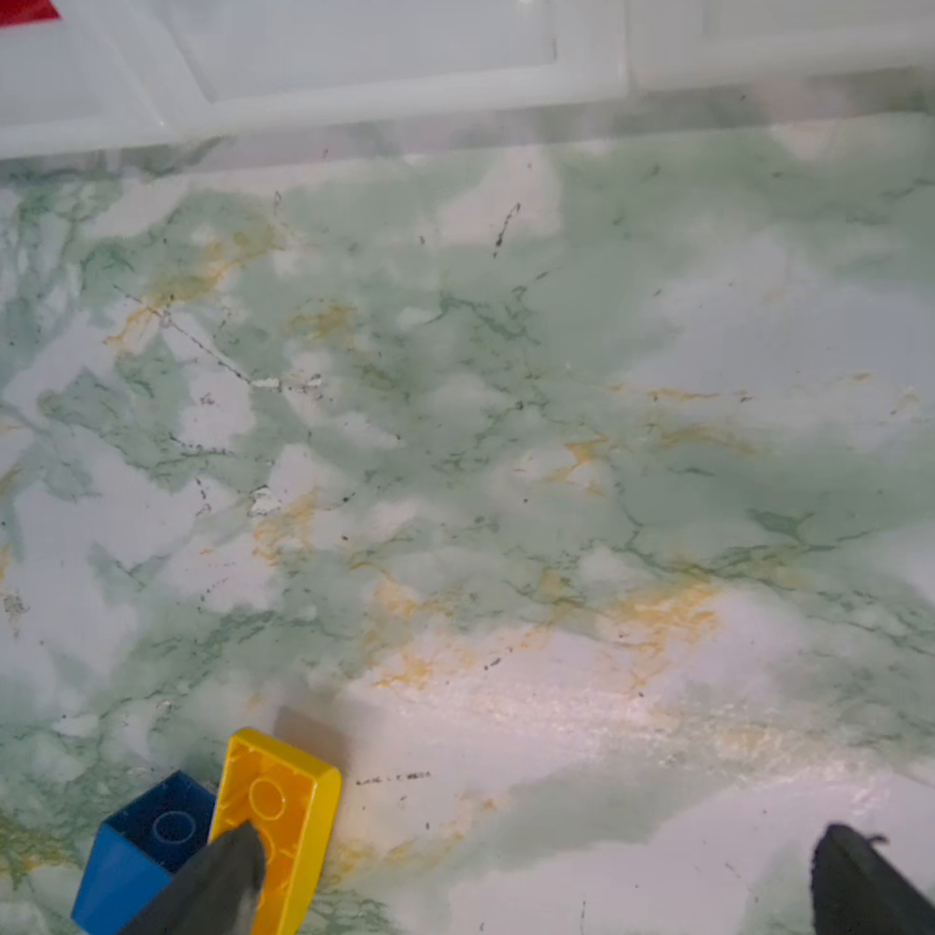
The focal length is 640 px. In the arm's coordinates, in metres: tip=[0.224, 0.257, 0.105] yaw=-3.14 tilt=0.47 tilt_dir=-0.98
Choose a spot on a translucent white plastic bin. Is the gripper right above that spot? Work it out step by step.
Translucent white plastic bin: at (204, 40)
Spot straight below the gripper: (610, 657)
Gap right in the picture ≈ -0.091 m
Gap up in the picture ≈ 0.146 m
Picture right, in the arm's axes = (cos(yaw), sin(yaw)) = (cos(-3.14), sin(-3.14)) = (-1.000, -0.002)
Picture up, in the arm's axes = (-sin(yaw), cos(yaw)) = (0.002, -1.000)
Move = gap right × picture right + gap up × picture up = -0.091 × (-1.000, -0.002) + 0.146 × (0.002, -1.000) = (0.091, -0.146) m
Target = tip + move = (0.224, 0.257) + (0.091, -0.146) = (0.315, 0.111) m
Distance to move = √(0.091² + (-0.146)²) = 0.172 m
Lined up (within 0.02 m)? 0.172 ≥ 0.02, so no
